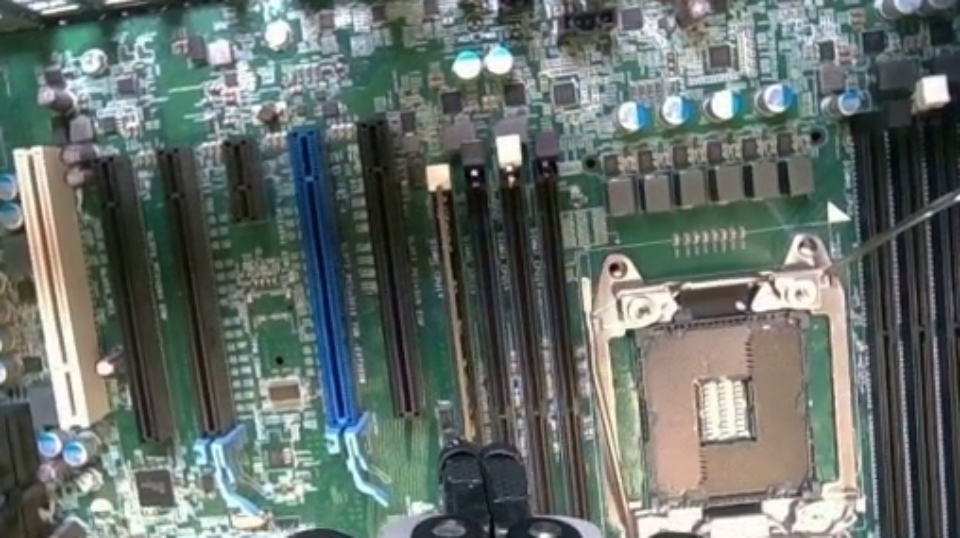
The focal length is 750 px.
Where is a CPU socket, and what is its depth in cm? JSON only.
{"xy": [724, 406], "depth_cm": 22.7}
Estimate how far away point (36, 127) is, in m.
0.232
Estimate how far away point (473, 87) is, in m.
0.223
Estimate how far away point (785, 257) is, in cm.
22.2
